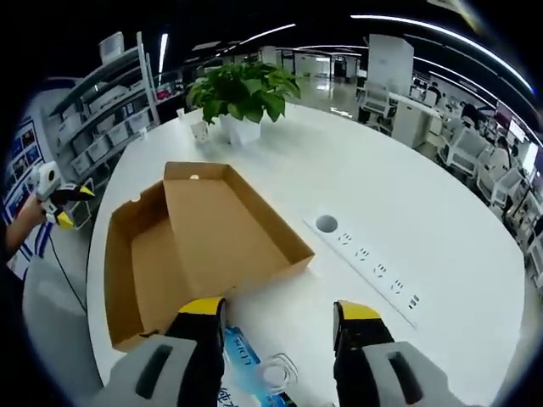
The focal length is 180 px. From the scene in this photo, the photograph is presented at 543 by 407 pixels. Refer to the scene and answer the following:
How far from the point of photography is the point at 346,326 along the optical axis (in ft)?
0.23

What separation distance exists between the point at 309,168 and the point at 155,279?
43.6cm

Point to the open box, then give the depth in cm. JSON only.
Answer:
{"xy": [148, 271], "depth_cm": 26.6}

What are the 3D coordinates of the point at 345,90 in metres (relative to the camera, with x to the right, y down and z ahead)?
(1.961, -3.830, 4.128)

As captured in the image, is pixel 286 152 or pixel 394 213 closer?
pixel 394 213

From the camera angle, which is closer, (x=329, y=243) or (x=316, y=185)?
(x=329, y=243)

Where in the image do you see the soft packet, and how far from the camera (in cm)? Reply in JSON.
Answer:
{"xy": [244, 355], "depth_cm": 15.6}

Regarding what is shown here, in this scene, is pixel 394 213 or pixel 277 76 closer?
pixel 394 213

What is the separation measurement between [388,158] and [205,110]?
0.58 metres

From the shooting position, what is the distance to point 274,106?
0.43 metres

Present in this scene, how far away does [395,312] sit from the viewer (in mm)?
202

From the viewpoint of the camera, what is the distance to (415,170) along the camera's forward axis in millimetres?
454

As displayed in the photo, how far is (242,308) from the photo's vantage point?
0.23 m

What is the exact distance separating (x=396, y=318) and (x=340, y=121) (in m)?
0.82

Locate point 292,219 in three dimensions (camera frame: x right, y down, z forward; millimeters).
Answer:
(23, 3, 339)

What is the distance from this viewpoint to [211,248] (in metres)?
0.23

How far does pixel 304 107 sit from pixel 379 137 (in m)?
0.54

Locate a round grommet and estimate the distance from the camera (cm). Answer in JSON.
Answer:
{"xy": [327, 224], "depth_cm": 32.7}

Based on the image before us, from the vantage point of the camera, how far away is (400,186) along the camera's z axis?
15.59 inches

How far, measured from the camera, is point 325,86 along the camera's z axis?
4522mm
